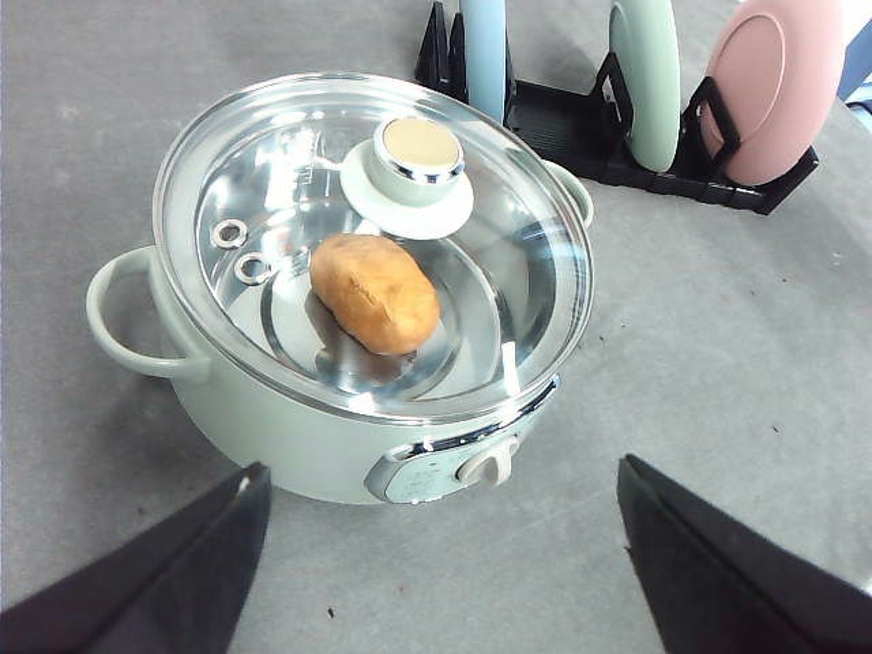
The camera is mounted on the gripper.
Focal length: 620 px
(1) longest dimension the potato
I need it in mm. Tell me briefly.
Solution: Estimated 89 mm.
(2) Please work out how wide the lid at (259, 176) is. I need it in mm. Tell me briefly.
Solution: roughly 238 mm
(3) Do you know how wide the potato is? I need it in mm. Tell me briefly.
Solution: About 62 mm.
